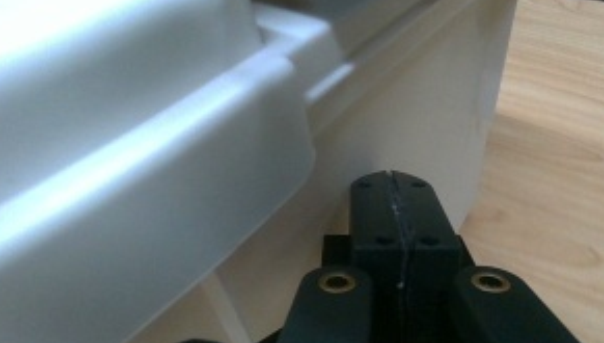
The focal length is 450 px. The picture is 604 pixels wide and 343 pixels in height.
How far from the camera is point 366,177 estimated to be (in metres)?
0.106

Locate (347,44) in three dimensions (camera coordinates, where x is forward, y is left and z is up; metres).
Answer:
(0.083, -0.009, 0.023)

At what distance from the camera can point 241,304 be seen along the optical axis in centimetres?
8.7

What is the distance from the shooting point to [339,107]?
8.6cm

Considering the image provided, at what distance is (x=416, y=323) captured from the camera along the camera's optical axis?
0.253 ft

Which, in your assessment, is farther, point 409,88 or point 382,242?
point 409,88

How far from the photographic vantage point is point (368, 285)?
0.070 m

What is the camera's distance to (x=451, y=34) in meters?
0.121

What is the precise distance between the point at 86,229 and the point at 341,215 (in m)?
0.060

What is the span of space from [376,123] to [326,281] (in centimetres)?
4.2

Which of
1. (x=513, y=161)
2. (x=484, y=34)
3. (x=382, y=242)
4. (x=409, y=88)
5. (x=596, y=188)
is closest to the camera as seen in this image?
(x=382, y=242)

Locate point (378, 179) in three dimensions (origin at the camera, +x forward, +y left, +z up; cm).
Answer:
(10.4, -1.8, -0.2)

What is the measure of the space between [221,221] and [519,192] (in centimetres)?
17.8

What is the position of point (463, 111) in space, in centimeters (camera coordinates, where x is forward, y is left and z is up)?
(16.3, -6.0, 2.2)

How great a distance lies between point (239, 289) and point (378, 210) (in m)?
0.031

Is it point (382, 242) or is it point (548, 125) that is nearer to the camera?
point (382, 242)

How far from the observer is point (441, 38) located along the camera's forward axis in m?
0.115

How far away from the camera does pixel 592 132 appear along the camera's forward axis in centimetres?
22.8

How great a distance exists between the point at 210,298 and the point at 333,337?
0.097 feet

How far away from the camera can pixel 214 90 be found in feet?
0.213

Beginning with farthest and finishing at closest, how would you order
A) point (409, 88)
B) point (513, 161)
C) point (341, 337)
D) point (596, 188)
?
point (513, 161) → point (596, 188) → point (409, 88) → point (341, 337)

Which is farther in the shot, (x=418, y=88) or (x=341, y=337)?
(x=418, y=88)
